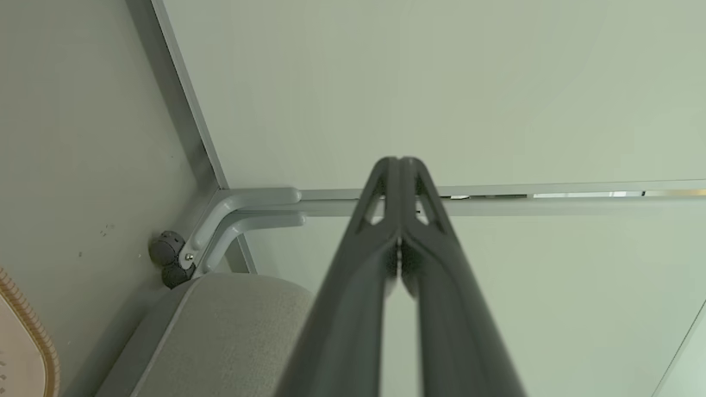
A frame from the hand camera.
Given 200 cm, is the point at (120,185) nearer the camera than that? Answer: Yes.
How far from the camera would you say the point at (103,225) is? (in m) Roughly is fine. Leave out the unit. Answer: 0.71
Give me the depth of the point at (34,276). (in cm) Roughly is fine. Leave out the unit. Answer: 59
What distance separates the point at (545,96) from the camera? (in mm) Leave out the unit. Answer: 725
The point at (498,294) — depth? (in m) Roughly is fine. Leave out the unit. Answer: 1.08
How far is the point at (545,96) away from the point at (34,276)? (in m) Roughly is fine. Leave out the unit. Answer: 0.83
